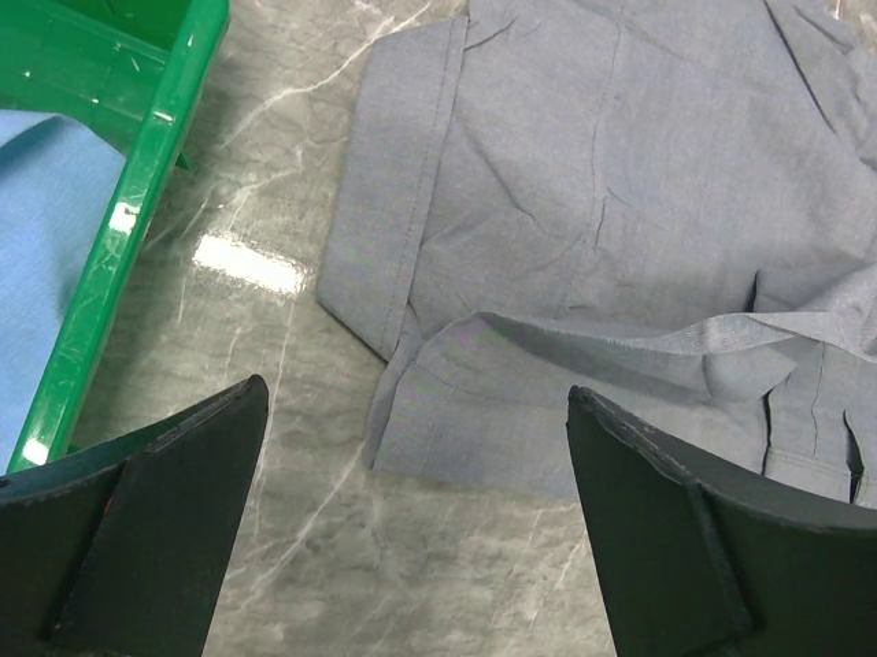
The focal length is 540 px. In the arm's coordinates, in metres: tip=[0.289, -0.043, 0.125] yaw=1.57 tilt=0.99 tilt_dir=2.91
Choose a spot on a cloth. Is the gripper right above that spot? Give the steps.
Cloth: at (613, 197)
Spot straight below the gripper: (345, 382)
Gap right in the picture ≈ 0.140 m
Gap up in the picture ≈ 0.101 m
Picture right, in the arm's axes = (cos(yaw), sin(yaw)) = (cos(1.57), sin(1.57)) = (0.001, 1.000)
Picture up, in the arm's axes = (-sin(yaw), cos(yaw)) = (-1.000, 0.001)
Move = gap right × picture right + gap up × picture up = 0.140 × (0.001, 1.000) + 0.101 × (-1.000, 0.001) = (-0.101, 0.140) m
New position = tip + move = (0.289, -0.043) + (-0.101, 0.140) = (0.188, 0.097) m
Length of the move = √((-0.101)² + 0.140²) = 0.173 m
Lined up (within 0.02 m)? 0.173 ≥ 0.02, so no
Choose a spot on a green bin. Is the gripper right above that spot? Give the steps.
Green bin: at (117, 65)
Spot straight below the gripper: (345, 382)
Gap right in the picture ≈ -0.101 m
Gap up in the picture ≈ 0.134 m
Picture right, in the arm's axes = (cos(yaw), sin(yaw)) = (cos(1.57), sin(1.57)) = (0.001, 1.000)
Picture up, in the arm's axes = (-sin(yaw), cos(yaw)) = (-1.000, 0.001)
Move = gap right × picture right + gap up × picture up = -0.101 × (0.001, 1.000) + 0.134 × (-1.000, 0.001) = (-0.134, -0.101) m
New position = tip + move = (0.289, -0.043) + (-0.134, -0.101) = (0.155, -0.144) m
Length of the move = √((-0.134)² + (-0.101)²) = 0.168 m
Lined up (within 0.02 m)? 0.168 ≥ 0.02, so no
